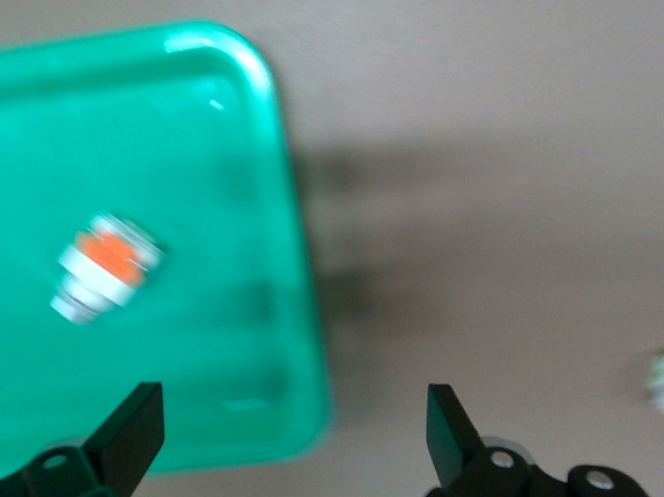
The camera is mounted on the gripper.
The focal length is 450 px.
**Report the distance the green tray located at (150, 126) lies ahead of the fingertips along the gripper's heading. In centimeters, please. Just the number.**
10.7

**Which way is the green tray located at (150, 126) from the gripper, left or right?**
left

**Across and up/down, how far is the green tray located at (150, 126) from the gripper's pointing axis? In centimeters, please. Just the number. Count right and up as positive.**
(-9.2, 11.1)

